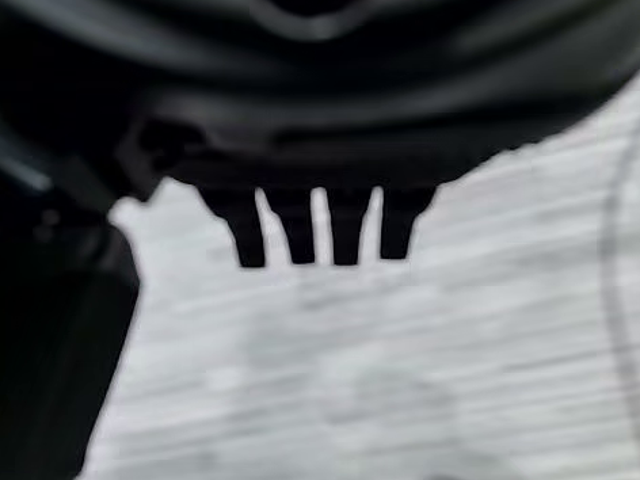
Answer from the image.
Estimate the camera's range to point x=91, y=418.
Approx. 8.5 cm
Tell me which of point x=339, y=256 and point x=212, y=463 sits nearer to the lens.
Point x=339, y=256
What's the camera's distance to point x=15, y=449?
Approx. 7.8 cm
